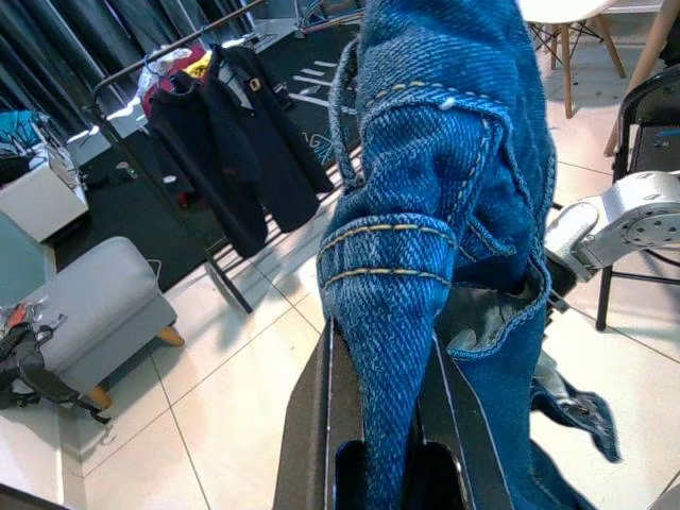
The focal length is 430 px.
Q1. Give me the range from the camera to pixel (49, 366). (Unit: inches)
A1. about 51.5 in

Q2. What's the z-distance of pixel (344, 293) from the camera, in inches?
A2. about 3.0 in

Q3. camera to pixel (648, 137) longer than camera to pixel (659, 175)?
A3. yes

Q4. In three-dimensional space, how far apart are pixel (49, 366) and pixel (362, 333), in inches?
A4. about 61.2 in

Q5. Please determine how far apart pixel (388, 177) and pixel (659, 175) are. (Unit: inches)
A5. about 16.6 in

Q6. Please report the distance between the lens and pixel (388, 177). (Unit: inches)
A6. about 3.1 in

